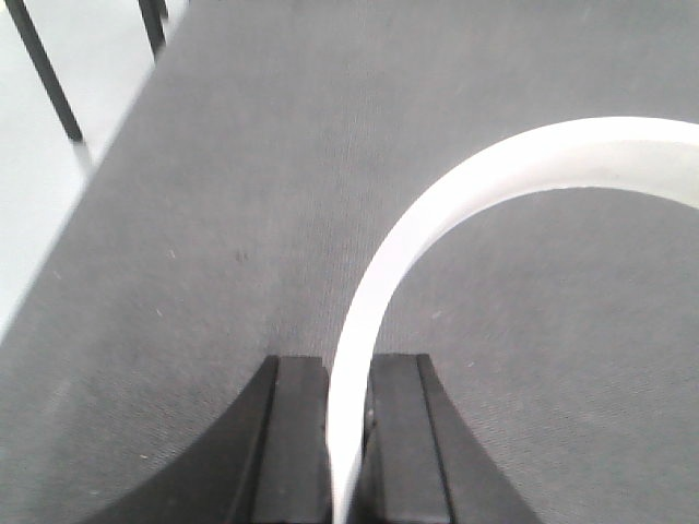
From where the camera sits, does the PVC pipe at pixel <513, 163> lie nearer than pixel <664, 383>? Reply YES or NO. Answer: YES
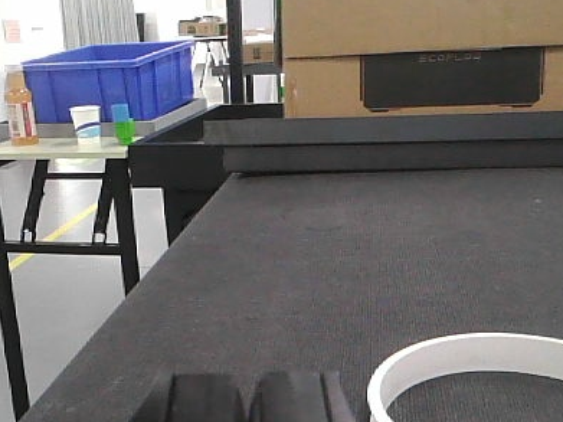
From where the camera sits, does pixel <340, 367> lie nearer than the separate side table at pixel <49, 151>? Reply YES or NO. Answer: YES
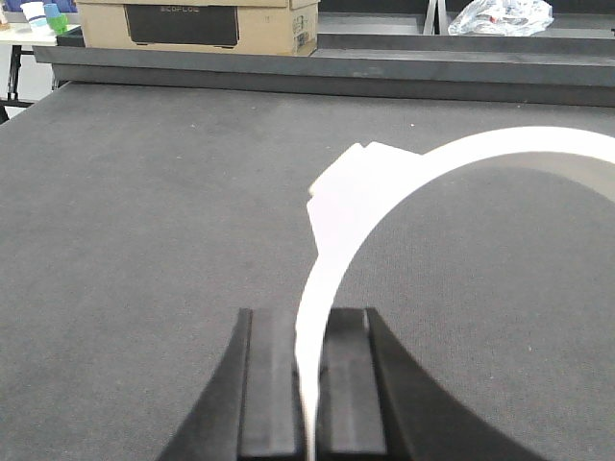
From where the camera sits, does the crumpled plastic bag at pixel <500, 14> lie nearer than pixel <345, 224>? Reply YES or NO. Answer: NO
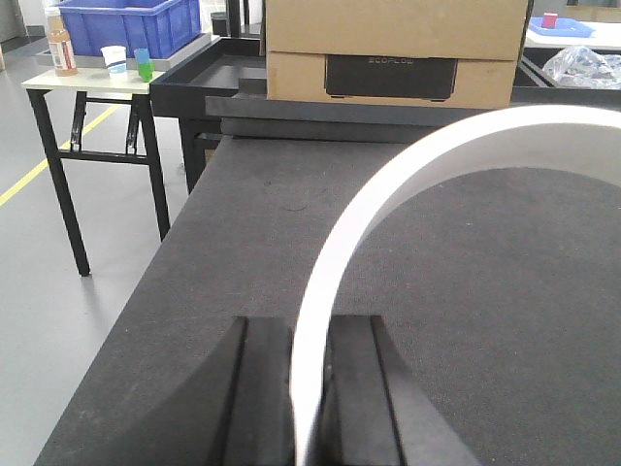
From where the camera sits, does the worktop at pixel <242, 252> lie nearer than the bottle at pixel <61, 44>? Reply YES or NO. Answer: YES
